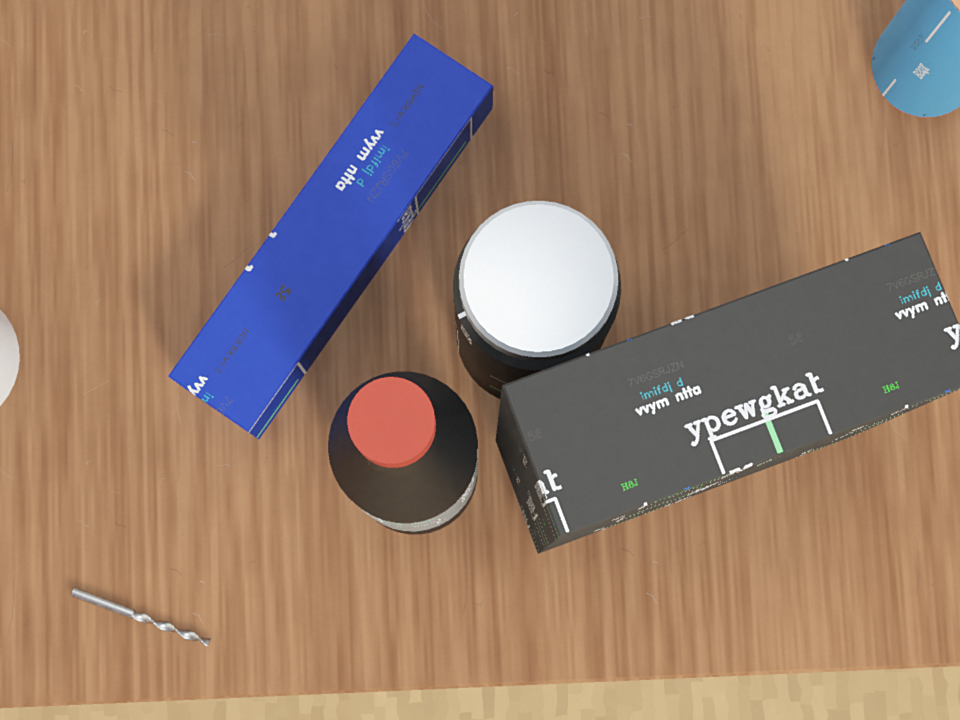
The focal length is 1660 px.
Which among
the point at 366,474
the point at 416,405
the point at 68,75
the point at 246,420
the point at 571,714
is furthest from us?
the point at 571,714

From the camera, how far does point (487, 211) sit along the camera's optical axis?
2.679 ft

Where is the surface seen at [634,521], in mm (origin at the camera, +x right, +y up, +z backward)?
(74, -78, -795)

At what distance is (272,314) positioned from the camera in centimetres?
77.0

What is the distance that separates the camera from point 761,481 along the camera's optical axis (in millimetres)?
798

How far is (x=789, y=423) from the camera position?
1.943ft

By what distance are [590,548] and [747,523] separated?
76mm

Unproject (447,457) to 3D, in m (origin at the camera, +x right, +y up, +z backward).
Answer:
(-0.012, -0.037, -0.632)

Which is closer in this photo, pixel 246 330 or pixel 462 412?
pixel 462 412

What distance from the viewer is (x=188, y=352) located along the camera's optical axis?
76.7cm

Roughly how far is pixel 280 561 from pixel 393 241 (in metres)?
0.16

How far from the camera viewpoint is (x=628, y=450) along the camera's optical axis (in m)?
0.59

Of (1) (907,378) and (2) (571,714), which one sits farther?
(2) (571,714)

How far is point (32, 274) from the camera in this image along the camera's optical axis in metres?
0.81

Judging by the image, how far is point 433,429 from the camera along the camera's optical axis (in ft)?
1.87

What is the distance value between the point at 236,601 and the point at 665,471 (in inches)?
11.03

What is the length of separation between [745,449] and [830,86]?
300 millimetres
